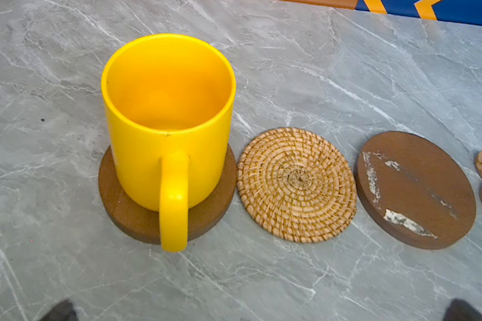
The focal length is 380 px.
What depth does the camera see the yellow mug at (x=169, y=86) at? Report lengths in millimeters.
279 mm
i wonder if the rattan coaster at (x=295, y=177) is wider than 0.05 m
yes
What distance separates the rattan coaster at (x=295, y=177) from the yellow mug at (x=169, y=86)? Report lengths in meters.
0.131 m
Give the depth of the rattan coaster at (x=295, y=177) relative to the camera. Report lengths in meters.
0.328 m
